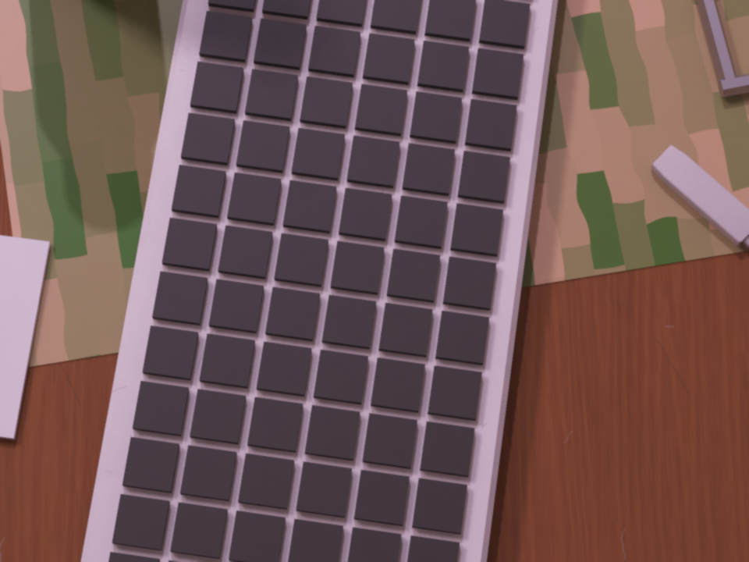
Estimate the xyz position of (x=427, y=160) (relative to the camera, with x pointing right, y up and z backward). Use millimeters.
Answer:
(18, 41, -700)

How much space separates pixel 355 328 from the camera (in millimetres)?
683

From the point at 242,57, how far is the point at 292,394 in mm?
120

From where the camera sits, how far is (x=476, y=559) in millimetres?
665

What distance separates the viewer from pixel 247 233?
0.692m

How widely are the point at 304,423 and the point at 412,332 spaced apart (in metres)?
0.047

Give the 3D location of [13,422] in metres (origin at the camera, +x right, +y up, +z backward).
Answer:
(-0.121, -0.047, -0.688)

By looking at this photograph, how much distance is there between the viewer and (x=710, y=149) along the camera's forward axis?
0.720m

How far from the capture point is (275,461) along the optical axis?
67.0 cm

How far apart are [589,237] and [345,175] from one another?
0.087 metres

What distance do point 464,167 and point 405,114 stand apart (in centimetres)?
2.9

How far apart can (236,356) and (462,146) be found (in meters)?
0.107

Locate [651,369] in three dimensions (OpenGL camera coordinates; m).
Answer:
(0.094, -0.030, -0.698)

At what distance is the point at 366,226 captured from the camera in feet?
2.274

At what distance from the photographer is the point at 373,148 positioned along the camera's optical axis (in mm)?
701

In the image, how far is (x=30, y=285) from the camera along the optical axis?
701mm

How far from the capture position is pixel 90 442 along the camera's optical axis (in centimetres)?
68.9

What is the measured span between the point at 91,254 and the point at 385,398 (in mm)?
115
